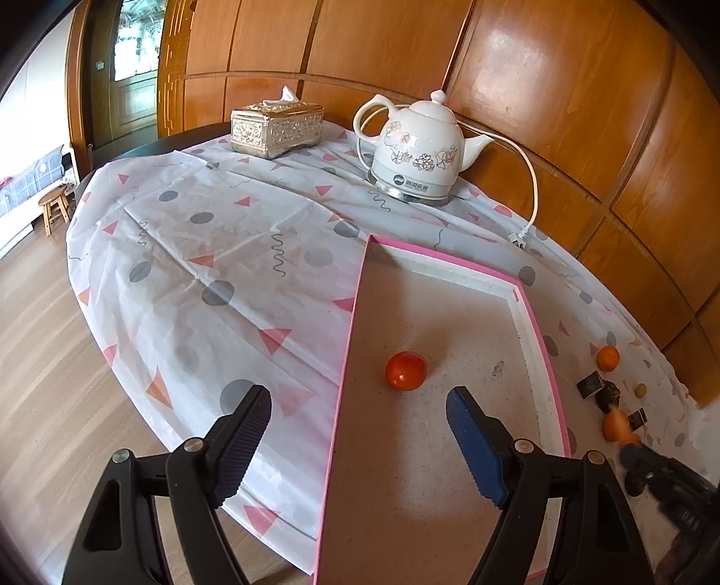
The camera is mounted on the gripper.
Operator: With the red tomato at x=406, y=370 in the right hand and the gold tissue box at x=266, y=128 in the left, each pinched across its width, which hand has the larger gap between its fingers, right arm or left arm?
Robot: Left arm
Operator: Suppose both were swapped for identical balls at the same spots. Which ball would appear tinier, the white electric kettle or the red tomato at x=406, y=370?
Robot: The white electric kettle
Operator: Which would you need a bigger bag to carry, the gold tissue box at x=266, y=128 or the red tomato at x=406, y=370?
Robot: The gold tissue box
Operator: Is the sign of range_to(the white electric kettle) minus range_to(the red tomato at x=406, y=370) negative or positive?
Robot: Positive
